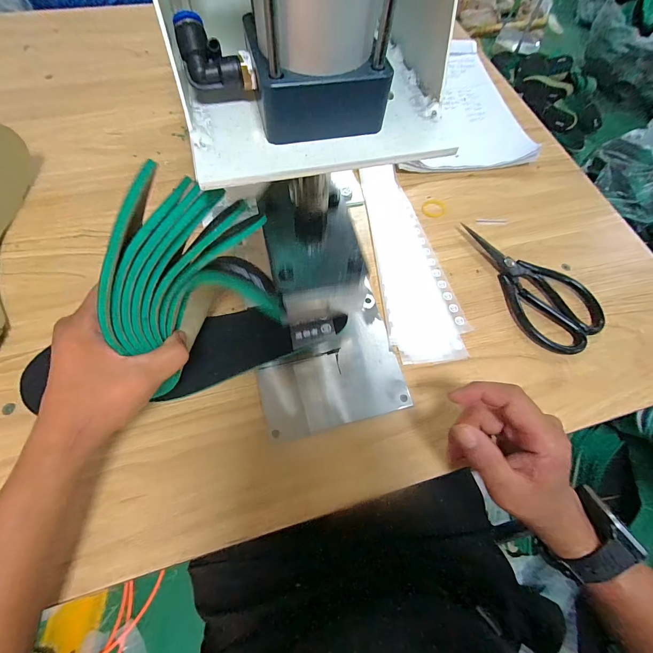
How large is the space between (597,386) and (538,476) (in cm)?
18.9

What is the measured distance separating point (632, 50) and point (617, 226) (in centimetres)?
232.8

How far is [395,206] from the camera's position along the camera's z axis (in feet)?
1.390

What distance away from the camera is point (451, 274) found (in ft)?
1.273

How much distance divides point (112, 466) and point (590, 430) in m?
0.904

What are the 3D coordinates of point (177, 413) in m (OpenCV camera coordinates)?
(-0.140, 0.082, 0.299)

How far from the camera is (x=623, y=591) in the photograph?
0.228 m

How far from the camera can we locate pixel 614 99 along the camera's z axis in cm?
192.9

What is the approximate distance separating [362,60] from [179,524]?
33.4cm

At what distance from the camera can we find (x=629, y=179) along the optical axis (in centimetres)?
130.2

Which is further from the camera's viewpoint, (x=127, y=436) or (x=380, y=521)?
(x=380, y=521)

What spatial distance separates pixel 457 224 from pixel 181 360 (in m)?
0.365

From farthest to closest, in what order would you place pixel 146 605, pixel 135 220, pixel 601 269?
pixel 146 605 > pixel 601 269 > pixel 135 220

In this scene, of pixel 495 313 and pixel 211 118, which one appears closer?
pixel 211 118

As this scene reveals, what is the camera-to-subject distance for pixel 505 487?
0.709 ft

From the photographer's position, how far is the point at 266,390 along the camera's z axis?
30.9 centimetres

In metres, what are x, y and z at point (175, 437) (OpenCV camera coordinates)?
(-0.137, 0.101, 0.290)

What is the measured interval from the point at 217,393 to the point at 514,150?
515 mm

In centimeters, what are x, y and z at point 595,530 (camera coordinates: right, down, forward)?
(20.1, 15.3, 23.9)

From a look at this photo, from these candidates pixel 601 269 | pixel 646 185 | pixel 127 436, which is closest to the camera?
pixel 127 436

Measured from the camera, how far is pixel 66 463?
0.676 feet

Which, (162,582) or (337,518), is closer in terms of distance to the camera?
(337,518)

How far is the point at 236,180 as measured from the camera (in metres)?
0.150
